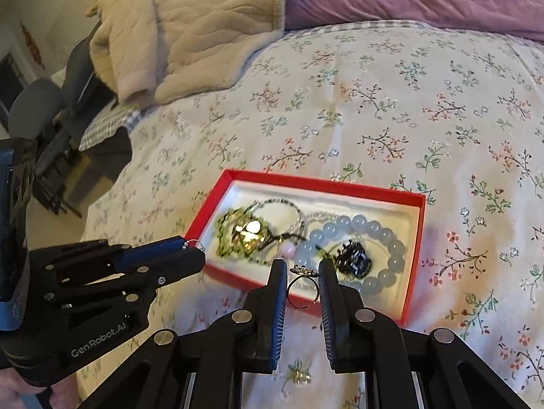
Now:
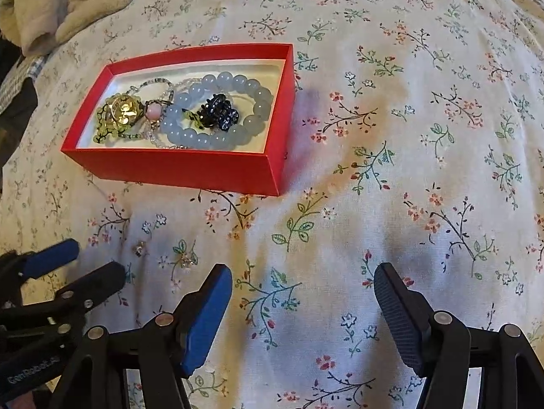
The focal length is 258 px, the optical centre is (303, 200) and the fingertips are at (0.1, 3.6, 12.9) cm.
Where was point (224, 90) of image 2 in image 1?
[358, 232]
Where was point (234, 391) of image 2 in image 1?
out of view
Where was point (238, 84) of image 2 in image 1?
[373, 231]
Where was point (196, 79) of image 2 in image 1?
[329, 215]
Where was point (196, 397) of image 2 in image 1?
out of view
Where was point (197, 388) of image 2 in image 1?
out of view
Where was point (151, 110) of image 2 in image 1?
[285, 249]
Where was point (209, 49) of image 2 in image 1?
[341, 185]
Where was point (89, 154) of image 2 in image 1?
[214, 270]
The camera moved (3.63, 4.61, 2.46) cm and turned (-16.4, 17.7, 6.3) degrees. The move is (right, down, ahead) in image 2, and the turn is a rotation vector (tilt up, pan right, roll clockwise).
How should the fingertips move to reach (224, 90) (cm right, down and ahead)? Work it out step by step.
In image 1: (358, 232)
Lens distortion: too large to triangulate
Estimated depth ~ 16.1 cm
Right of the camera ~ -5.5 cm
Down from the camera ~ -7.6 cm
From the fingertips = (right, down, depth) - fingertips = (-5.5, -7.6, 16.1) - (0.1, 3.6, 12.9) = (-5.6, -11.2, 3.2) cm
Is that point where the fingertips would close? no
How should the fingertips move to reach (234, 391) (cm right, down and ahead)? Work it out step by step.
In image 1: out of view, so can't triangulate
Estimated depth ~ 12.7 cm
Right of the camera ~ -4.4 cm
Down from the camera ~ 12.1 cm
From the fingertips = (right, down, depth) - fingertips = (-4.4, 12.1, 12.7) - (0.1, 3.6, 12.9) = (-4.5, 8.5, -0.2) cm
Is that point where the fingertips would close? no
